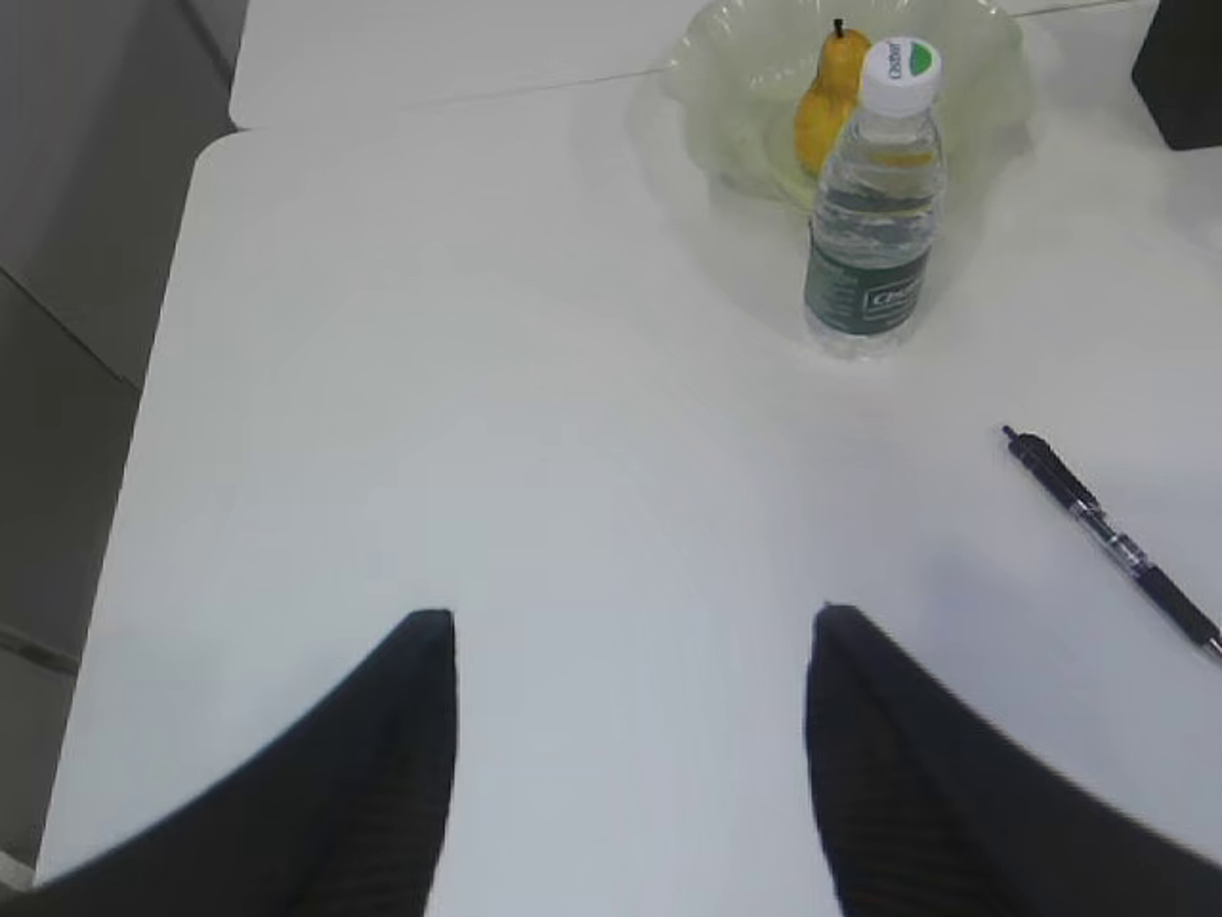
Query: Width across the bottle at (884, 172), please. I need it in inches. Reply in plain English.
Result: That'd be about 2.2in.
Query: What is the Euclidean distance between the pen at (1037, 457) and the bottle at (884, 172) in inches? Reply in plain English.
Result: Somewhere around 6.6in.
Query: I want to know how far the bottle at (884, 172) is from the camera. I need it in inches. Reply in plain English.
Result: The depth is 16.4in.
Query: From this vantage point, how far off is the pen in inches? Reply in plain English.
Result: 18.6in from the camera.
